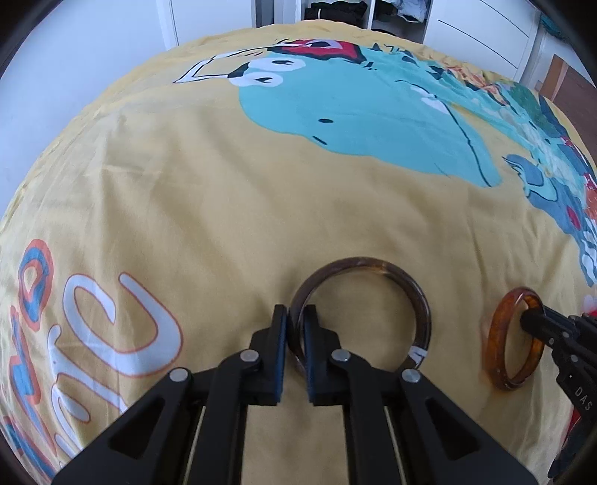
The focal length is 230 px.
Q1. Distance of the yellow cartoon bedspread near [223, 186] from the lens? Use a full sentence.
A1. The camera depth at the yellow cartoon bedspread near [223, 186] is 5.8 inches.

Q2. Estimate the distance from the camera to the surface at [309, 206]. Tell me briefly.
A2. The surface at [309, 206] is at a depth of 5.5 inches.

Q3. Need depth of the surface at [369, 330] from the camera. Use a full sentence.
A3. Along the camera's viewing axis, the surface at [369, 330] is 4.2 inches out.

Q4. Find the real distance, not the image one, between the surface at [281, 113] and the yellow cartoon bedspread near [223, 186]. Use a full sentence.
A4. The vector from the surface at [281, 113] to the yellow cartoon bedspread near [223, 186] has a length of 4.0 inches.

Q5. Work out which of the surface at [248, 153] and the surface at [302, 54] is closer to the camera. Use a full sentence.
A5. For the surface at [248, 153] versus the surface at [302, 54], closer to the camera is the surface at [248, 153].

